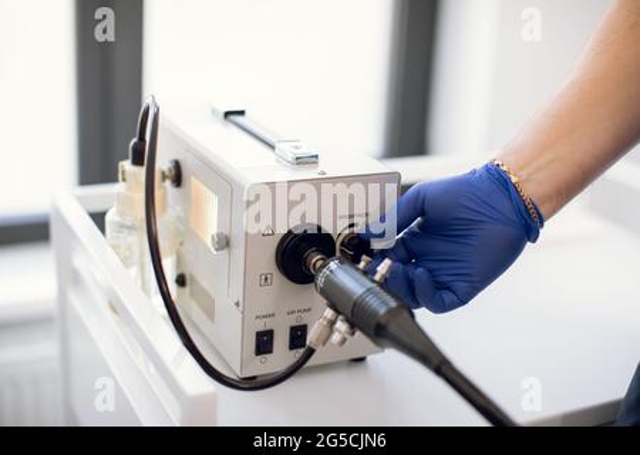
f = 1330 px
which nearer point 545,337 or the gold bracelet = the gold bracelet
the white medical device distance from viewpoint = 1.18 m
3D dist the blue rubber glove @ 457,238 to the white medical device @ 258,229 = 0.18 m
camera range to the blue rubber glove = 1.22 m
range to point 573,297 = 1.55 m
